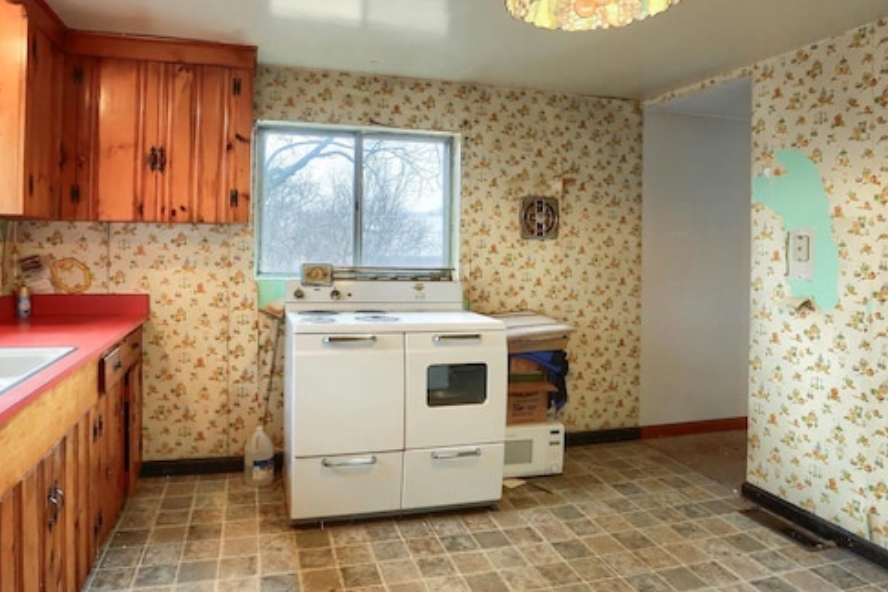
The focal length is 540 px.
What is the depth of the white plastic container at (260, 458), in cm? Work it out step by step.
Edges: (260, 424), (260, 484)
True span ~ 32.0 cm
Span in the image = 484 - 424 = 60 px
Depth = focal length * true span / span in the image = 540 * 32.0 / 60 = 288.0 cm
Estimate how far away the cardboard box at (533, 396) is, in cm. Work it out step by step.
Edges: (530, 376), (530, 423)
True span ~ 26.6 cm
Span in the image = 423 - 376 = 47 px
Depth = focal length * true span / span in the image = 540 * 26.6 / 47 = 305.6 cm
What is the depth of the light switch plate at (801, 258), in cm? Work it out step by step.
Edges: (799, 228), (799, 279)
True span ~ 24.0 cm
Span in the image = 279 - 228 = 51 px
Depth = focal length * true span / span in the image = 540 * 24.0 / 51 = 254.1 cm
